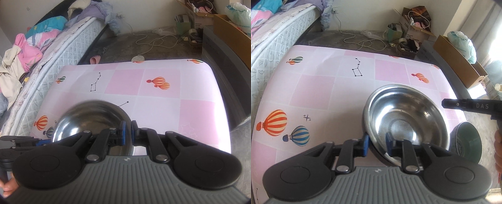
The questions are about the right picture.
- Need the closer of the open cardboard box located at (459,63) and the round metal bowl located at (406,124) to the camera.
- The round metal bowl.
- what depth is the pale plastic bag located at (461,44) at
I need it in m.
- Approximately 0.536 m.
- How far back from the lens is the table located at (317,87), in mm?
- Approximately 250 mm.
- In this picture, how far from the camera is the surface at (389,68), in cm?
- Approximately 33.6 cm.
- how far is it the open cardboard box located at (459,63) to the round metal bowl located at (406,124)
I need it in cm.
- Approximately 61.7 cm.
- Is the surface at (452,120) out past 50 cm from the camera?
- No.
